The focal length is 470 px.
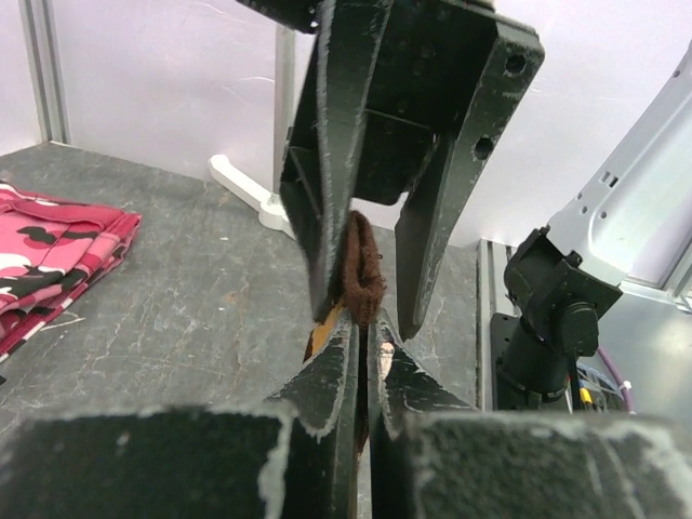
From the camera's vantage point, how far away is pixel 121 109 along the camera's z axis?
2.520 ft

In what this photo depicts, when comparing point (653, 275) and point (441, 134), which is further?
point (653, 275)

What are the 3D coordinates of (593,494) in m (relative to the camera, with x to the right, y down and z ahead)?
(0.016, 0.015, 0.029)

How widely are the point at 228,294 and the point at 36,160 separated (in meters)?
0.425

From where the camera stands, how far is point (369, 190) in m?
0.234

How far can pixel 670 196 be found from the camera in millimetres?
330

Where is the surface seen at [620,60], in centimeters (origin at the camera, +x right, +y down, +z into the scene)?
(34.7, -25.3, 57.0)

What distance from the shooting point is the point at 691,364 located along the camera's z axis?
0.526 meters

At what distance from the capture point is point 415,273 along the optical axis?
0.188m

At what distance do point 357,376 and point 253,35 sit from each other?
0.678 metres

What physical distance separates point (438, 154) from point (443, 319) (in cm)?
36.3

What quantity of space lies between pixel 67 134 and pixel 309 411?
2.961ft

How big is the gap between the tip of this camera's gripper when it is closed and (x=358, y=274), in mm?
15

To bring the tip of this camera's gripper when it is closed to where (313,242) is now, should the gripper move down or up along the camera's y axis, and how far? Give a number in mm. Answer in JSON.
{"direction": "up", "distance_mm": 26}

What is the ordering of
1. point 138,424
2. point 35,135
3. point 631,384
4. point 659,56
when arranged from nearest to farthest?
point 138,424, point 631,384, point 659,56, point 35,135

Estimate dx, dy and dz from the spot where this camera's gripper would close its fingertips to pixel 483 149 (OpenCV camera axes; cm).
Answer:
(5.0, -6.4, 3.8)

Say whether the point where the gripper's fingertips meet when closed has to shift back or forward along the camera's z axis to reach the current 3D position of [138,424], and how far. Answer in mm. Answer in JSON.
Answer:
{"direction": "back", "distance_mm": 115}

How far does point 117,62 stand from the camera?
73.5 cm

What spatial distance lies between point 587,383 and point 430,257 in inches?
15.02

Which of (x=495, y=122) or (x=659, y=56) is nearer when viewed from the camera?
(x=495, y=122)

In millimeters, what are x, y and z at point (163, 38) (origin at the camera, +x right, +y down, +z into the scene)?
(-267, -325, 700)

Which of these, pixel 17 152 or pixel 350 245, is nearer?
pixel 350 245

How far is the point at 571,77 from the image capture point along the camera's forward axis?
592mm

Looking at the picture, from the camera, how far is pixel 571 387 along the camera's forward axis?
45.9 cm

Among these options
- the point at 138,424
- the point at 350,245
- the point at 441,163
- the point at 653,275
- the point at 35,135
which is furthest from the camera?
the point at 35,135

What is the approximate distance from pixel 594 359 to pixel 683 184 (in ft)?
0.811

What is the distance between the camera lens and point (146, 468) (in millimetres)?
32
